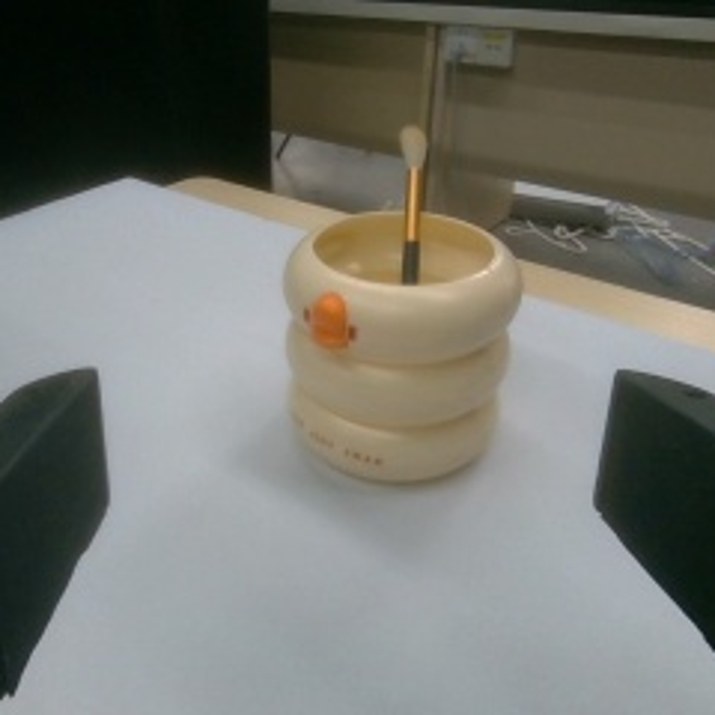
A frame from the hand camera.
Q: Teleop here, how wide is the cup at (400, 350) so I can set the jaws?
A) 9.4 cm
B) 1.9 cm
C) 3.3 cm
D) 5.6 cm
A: A) 9.4 cm
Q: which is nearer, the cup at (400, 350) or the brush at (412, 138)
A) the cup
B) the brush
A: A) the cup
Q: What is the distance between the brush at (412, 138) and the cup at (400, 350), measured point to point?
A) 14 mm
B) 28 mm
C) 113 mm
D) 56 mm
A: C) 113 mm
